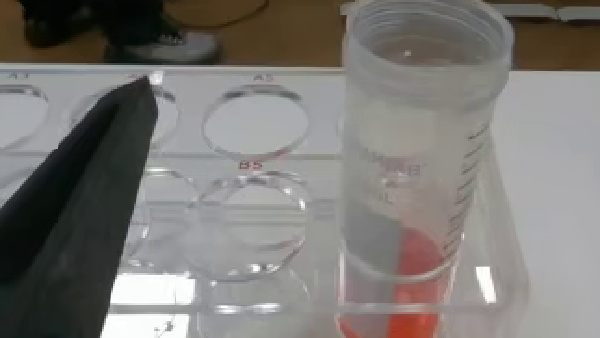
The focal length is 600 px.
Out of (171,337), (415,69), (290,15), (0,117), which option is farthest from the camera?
(290,15)

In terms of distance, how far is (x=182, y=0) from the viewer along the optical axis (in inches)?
66.34

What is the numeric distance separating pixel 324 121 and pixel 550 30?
1473mm

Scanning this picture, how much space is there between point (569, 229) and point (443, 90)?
0.15m

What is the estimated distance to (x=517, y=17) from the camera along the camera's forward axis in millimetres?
1575

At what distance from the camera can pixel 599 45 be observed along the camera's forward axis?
148.7 centimetres

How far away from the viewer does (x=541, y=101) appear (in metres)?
0.27

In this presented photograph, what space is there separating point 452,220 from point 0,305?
80 millimetres

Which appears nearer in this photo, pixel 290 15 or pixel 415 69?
pixel 415 69

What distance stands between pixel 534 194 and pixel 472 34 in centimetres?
14.3

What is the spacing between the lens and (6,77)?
29.5cm

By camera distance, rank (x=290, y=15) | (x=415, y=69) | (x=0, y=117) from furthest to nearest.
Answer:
(x=290, y=15) → (x=0, y=117) → (x=415, y=69)

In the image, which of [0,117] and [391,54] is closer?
[391,54]

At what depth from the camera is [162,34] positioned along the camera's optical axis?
141.5 cm

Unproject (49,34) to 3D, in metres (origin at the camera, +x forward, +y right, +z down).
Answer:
(1.525, -0.624, -0.340)

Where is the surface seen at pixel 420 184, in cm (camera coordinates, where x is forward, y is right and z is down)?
(10.9, 2.2, 0.3)

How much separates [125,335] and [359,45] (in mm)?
135

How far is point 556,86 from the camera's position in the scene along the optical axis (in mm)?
277

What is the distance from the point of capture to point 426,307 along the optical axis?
0.14m

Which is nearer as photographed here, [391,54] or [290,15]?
[391,54]

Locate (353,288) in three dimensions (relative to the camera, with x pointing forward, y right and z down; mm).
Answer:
(137, 12, 27)

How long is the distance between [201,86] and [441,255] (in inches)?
7.14

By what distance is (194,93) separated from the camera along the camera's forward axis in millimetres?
277
